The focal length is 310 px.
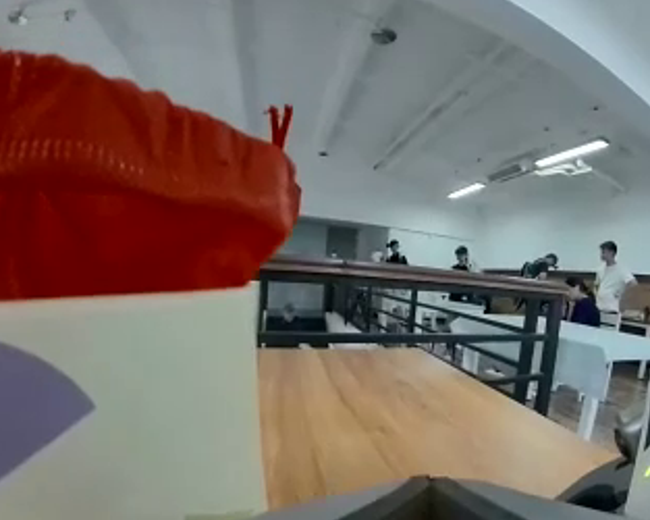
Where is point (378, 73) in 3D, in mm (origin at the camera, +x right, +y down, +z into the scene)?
(563, -2405, 3889)

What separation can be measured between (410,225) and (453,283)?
526.2cm

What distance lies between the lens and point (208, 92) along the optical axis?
482.3 cm

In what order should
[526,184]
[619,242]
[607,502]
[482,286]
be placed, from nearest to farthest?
1. [607,502]
2. [482,286]
3. [619,242]
4. [526,184]

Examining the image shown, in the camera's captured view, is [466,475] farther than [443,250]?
No

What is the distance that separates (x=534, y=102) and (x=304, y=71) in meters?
3.045

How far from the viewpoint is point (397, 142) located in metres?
5.306

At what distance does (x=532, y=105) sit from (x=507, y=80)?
0.596m

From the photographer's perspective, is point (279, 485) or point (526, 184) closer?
point (279, 485)

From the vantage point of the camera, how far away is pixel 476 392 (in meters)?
0.502

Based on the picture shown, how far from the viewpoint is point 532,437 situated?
1.036 feet

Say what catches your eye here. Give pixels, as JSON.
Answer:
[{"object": "white container", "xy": [52, 421]}]

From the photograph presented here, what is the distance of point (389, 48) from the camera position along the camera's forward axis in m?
3.383

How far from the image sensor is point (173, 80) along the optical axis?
4.467 metres

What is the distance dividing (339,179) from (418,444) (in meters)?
6.208

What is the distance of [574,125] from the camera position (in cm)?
335.5

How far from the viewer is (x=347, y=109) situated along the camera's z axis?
4.901 metres

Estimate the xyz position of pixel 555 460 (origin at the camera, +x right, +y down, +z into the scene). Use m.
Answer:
(0.262, 0.236, 0.254)
